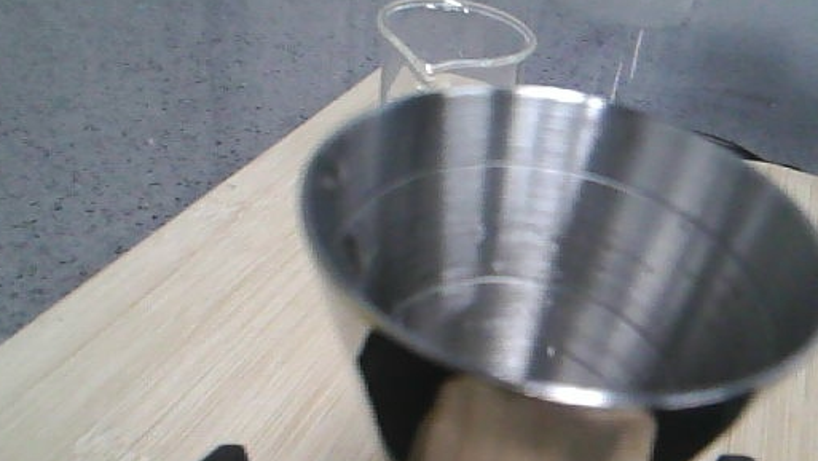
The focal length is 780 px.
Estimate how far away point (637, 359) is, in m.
0.089
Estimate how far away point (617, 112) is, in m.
0.088
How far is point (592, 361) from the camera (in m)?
0.092
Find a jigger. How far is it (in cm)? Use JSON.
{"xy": [576, 281], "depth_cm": 9.3}
